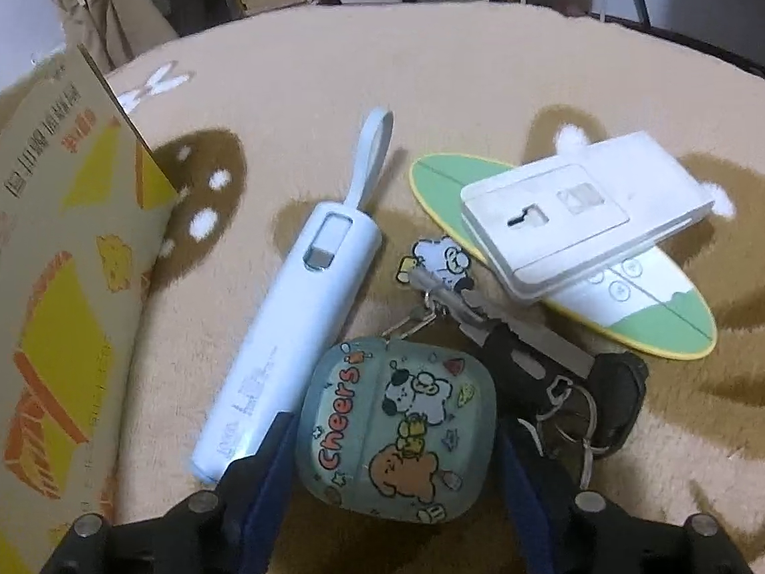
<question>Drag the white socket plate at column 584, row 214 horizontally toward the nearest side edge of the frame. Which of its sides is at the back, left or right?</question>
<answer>left</answer>
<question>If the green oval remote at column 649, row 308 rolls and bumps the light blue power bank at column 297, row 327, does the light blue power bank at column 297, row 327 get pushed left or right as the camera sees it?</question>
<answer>left</answer>
